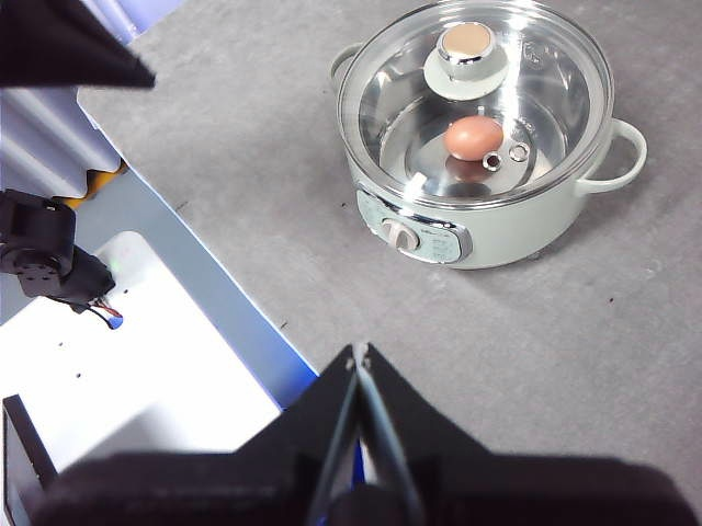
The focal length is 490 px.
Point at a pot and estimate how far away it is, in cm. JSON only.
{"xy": [483, 219], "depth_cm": 40.5}
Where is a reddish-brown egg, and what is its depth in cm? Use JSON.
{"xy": [474, 138], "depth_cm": 47.7}
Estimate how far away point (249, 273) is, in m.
0.559
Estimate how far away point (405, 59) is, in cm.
50.5
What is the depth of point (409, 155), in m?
0.554
